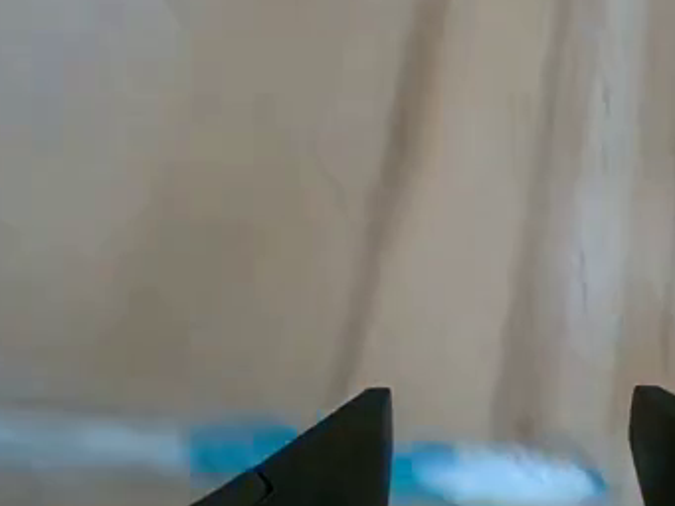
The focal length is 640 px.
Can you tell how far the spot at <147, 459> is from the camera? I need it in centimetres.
~12.6cm

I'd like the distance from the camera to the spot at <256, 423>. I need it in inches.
~5.5in

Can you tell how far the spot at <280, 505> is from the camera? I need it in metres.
~0.066m

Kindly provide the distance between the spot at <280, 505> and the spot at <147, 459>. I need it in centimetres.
~6.9cm

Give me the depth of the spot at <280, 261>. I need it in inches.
~5.9in

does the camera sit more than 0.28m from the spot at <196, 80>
no

